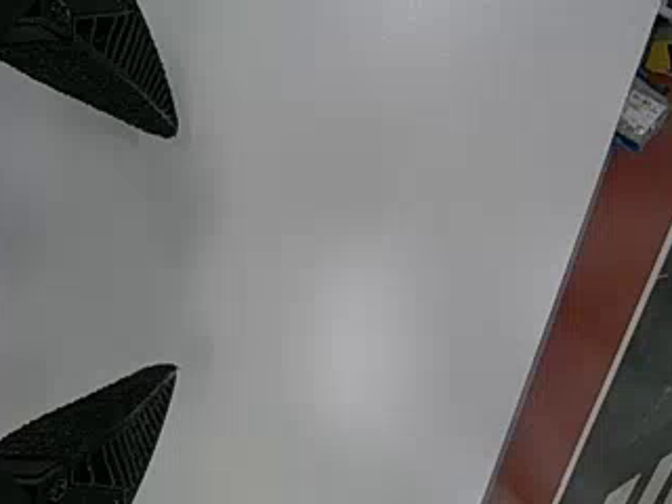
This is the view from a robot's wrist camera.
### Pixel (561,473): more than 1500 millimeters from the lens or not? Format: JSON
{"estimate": true}

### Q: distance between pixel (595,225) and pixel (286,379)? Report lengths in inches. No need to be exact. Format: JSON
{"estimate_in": 79}

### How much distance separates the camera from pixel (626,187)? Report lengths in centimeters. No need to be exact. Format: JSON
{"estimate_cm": 195}

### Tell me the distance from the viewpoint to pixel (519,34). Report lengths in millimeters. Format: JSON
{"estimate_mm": 280}

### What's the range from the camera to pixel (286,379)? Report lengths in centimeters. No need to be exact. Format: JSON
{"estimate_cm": 32}

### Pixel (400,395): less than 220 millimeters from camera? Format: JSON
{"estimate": false}

